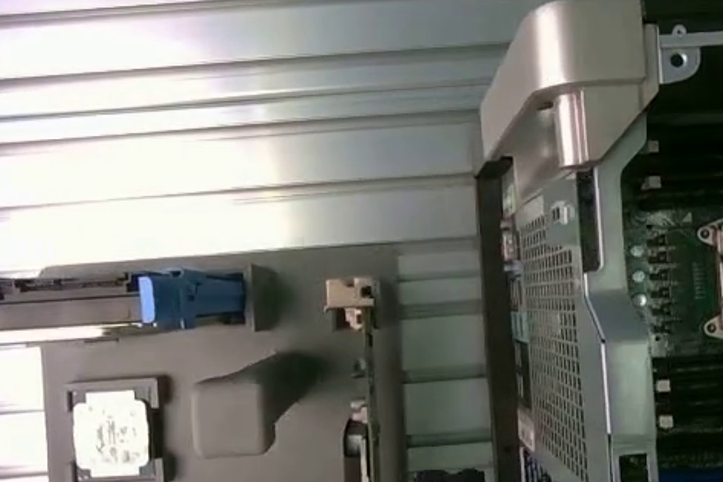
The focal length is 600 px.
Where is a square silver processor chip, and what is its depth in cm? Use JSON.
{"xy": [112, 430], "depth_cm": 34.5}
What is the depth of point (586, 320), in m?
0.22
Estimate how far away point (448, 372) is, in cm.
37.0
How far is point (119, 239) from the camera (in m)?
0.37
